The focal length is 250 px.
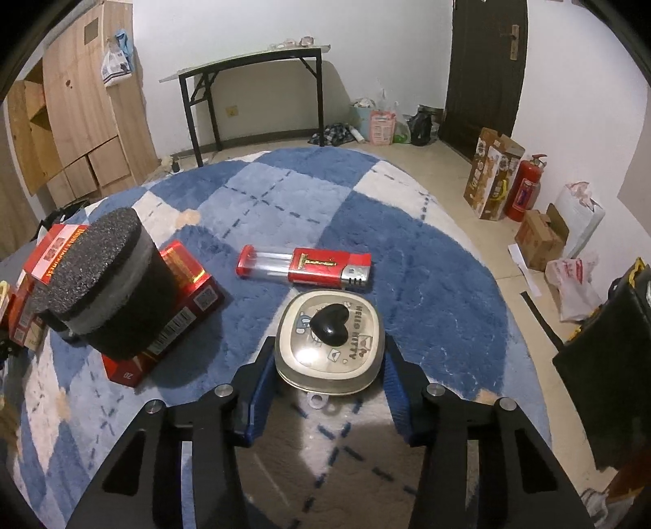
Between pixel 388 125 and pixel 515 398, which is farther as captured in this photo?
pixel 388 125

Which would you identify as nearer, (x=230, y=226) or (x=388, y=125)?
(x=230, y=226)

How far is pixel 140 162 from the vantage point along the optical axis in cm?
137.6

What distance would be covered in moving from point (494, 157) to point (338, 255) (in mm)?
1076

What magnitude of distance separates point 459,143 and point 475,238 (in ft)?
3.761

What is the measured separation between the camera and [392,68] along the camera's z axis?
4.440ft

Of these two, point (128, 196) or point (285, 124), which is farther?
point (285, 124)

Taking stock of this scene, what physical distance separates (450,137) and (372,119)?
0.715 m

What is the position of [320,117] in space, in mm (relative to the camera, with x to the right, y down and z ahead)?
(-50, -932, 1251)

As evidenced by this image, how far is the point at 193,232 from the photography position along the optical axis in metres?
0.189

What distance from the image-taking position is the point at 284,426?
0.335 ft

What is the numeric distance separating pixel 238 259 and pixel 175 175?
22.5cm

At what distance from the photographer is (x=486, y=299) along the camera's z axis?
137mm

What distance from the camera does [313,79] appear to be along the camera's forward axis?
1.401 meters

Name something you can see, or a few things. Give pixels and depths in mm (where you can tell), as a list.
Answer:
- red-and-clear oversized lighter [305, 267]
- black heart-shaped knob [330, 324]: 98 mm

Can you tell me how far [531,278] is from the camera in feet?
2.509

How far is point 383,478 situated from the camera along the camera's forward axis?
0.270 ft

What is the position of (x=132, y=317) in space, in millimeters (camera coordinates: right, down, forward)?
(-90, 18, 88)
